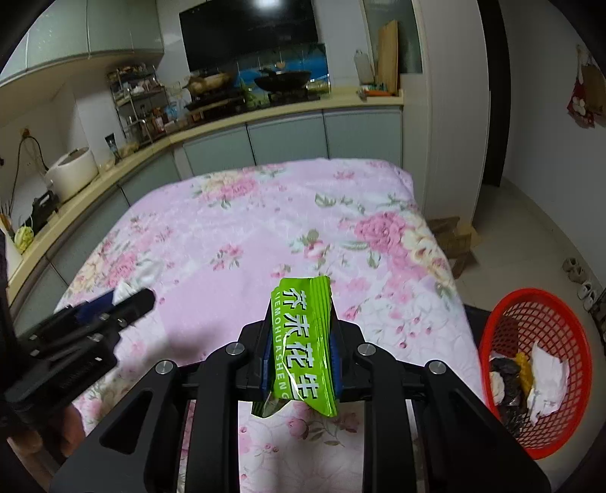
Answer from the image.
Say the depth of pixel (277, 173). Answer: 45.7 centimeters
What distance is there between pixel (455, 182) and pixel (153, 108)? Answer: 179.9 centimeters
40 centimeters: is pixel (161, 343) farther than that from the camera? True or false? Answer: false
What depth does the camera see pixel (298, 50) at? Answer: 108.8 centimeters
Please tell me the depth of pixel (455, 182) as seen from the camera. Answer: 81.6 centimeters
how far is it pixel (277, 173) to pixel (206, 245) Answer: 22.2 centimeters
